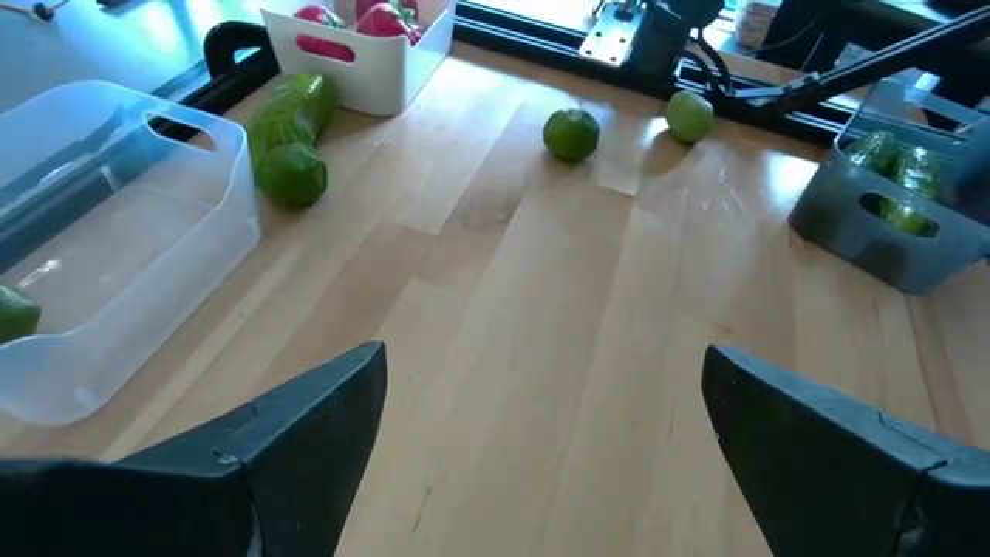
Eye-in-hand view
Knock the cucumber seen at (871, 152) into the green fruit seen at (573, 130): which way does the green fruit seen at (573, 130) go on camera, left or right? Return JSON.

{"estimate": "left"}

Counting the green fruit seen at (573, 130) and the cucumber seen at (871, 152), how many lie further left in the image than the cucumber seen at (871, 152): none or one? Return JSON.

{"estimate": "one"}

